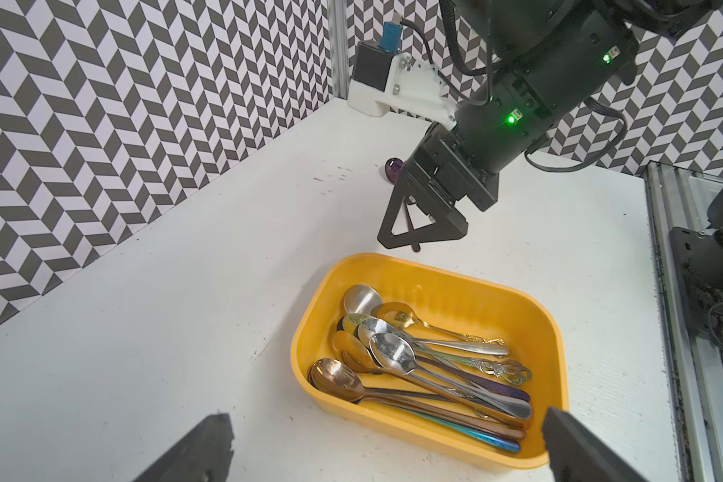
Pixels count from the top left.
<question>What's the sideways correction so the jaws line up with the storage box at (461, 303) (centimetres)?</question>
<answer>11.0 to the right</answer>
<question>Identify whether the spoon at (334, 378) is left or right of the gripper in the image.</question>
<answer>left</answer>
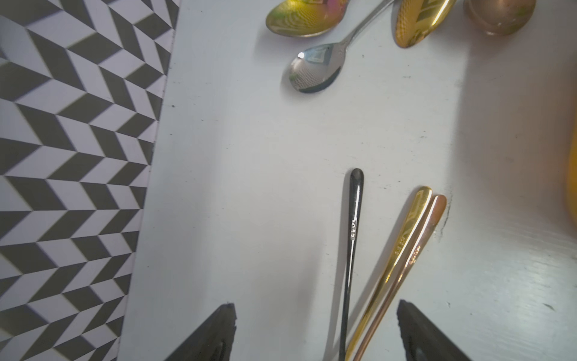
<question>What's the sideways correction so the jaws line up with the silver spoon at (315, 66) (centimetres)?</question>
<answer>1.1 to the right</answer>
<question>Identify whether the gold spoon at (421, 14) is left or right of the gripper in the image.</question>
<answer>right</answer>
